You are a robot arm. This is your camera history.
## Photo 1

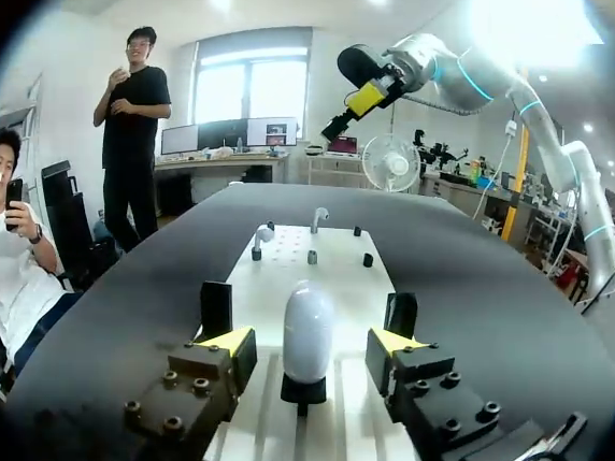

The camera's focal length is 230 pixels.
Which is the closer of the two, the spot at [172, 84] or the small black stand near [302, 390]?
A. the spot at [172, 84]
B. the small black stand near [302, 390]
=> B
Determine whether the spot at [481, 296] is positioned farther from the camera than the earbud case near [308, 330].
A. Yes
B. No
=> A
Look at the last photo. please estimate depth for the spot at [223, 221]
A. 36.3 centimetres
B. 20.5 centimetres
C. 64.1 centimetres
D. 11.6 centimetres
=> A
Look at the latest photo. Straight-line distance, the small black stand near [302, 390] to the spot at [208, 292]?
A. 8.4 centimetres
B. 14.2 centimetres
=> A
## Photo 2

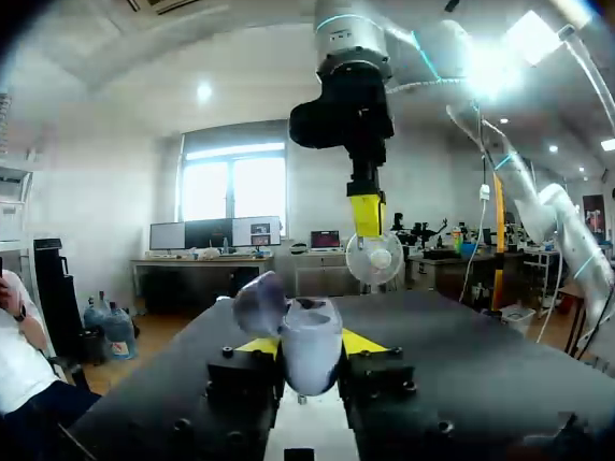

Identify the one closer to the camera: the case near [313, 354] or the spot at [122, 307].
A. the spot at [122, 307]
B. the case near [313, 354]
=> B
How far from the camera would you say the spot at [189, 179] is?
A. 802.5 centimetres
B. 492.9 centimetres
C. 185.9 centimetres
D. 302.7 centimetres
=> D
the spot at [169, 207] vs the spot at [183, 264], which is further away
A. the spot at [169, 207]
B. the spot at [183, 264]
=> A
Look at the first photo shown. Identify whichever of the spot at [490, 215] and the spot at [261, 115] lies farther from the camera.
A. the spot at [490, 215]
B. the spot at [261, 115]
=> B
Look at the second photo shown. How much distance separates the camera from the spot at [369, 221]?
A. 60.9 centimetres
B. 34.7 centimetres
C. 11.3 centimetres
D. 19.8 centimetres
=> D
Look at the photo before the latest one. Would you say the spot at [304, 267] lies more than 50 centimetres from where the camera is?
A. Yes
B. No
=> B
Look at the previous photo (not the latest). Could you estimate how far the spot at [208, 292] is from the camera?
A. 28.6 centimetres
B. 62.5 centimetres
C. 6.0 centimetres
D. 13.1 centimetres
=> D
